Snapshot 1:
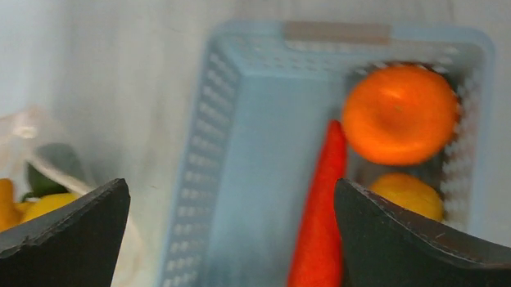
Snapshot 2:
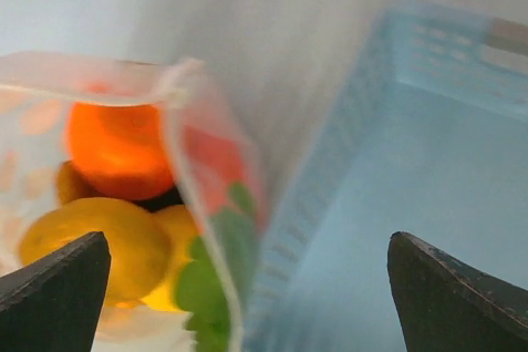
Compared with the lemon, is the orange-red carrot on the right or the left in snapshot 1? left
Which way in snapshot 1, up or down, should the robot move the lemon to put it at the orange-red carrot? down
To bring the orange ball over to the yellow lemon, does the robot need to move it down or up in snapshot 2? down
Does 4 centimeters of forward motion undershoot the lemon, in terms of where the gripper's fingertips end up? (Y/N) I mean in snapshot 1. Y
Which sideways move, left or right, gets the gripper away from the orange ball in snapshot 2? right
